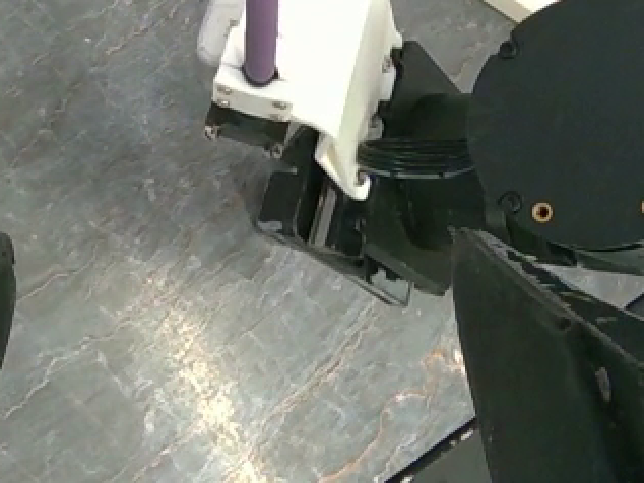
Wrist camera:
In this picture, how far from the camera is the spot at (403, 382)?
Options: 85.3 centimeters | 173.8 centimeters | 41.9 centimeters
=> 41.9 centimeters
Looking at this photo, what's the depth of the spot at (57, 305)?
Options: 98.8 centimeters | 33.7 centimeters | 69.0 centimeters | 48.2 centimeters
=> 33.7 centimeters
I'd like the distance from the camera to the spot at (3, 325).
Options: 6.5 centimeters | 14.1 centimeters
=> 14.1 centimeters
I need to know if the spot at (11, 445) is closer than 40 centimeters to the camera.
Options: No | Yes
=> Yes
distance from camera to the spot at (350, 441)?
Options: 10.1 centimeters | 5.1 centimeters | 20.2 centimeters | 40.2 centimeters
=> 40.2 centimeters
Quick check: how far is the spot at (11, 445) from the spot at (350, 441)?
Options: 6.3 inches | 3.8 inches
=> 6.3 inches
